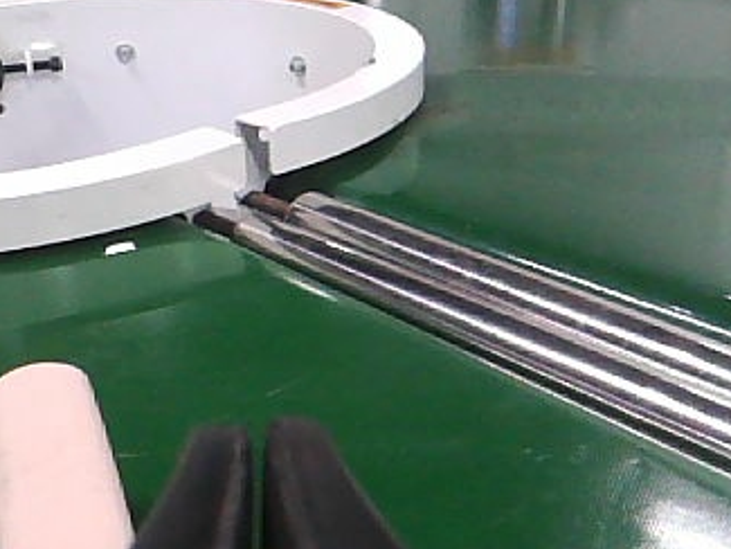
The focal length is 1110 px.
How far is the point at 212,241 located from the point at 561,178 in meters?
0.229

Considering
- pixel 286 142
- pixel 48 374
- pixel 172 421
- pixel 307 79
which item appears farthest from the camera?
pixel 307 79

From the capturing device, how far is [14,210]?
0.585 metres

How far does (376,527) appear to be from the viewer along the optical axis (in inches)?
3.70

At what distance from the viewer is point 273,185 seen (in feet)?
2.320

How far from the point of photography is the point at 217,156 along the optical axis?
645 millimetres

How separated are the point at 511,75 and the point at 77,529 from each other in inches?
28.21

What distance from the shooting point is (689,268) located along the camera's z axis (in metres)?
0.592

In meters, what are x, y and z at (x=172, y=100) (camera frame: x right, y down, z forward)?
(-0.194, -0.177, 1.110)

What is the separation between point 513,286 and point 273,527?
0.473 meters

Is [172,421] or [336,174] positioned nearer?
[172,421]

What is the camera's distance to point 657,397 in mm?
472

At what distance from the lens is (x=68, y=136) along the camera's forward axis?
1119 millimetres

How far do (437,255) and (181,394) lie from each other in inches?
7.32

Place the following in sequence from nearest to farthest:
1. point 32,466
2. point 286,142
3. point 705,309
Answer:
point 32,466, point 705,309, point 286,142

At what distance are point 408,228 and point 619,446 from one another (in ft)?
0.756

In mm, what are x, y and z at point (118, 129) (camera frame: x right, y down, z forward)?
(-252, -149, 1119)

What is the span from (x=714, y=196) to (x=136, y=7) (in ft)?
2.105

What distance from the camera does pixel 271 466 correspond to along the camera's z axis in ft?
0.346

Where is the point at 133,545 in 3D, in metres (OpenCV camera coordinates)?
(-0.018, 0.022, 0.088)

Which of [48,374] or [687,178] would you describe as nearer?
[48,374]

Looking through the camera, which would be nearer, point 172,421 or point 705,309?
point 172,421

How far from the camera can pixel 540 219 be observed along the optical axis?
0.653 m
